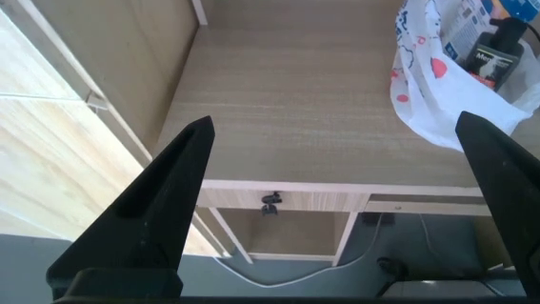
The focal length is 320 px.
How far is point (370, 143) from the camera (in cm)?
44.7
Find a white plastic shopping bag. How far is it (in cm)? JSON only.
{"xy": [434, 91], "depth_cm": 41.8}
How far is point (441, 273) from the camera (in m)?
1.01
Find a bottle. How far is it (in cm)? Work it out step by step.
Pixel: (493, 57)
Edges: (478, 38), (518, 62)
Size in the image = sqrt((518 - 478)^2 + (62 - 38)^2) = 47 px
Physical size ≈ 6.2 cm
Distance from the camera = focal length * physical size / size in the image = 320 * 6.2 / 47 = 42.2 cm
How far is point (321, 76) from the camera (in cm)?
52.1
